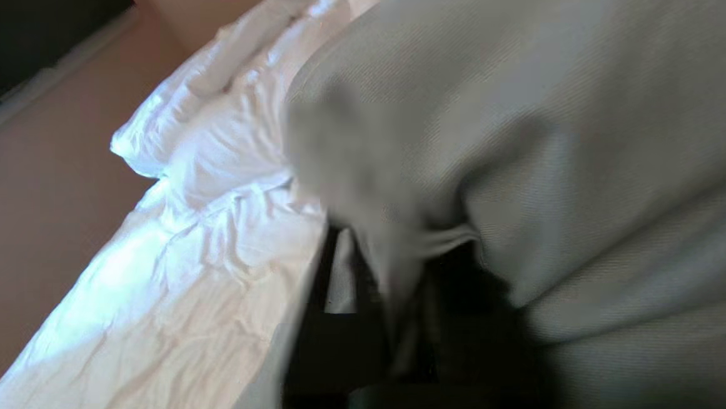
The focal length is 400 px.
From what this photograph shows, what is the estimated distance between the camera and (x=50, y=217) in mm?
2005

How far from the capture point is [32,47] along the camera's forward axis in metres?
2.01

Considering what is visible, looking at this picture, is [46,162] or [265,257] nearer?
[265,257]

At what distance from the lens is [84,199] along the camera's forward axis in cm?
214.4

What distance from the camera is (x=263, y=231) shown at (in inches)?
34.56

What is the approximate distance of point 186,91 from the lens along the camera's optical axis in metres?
1.34

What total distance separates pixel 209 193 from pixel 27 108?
164.8 cm

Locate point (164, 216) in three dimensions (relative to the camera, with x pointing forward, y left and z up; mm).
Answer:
(1205, 597, -36)

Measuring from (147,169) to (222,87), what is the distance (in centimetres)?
43.5

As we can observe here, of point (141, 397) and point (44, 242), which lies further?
point (44, 242)

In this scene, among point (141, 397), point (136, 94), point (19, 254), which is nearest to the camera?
point (141, 397)

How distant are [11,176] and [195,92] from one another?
50.24 inches

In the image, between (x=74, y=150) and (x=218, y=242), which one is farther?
(x=74, y=150)

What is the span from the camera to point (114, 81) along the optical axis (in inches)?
93.94

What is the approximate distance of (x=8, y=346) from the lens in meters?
1.78

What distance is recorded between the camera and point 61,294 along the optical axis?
1.98 meters

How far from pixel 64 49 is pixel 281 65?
1902mm

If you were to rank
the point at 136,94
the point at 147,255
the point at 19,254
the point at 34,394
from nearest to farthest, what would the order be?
1. the point at 34,394
2. the point at 147,255
3. the point at 19,254
4. the point at 136,94

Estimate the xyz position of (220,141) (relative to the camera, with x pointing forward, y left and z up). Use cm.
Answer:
(100.8, 35.6, 15.6)

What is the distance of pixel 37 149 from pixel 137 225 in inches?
44.47

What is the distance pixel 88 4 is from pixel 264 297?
2440 millimetres

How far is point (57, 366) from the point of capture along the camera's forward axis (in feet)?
3.23

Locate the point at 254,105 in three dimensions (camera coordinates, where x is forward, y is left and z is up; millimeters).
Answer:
(969, 259, 237)
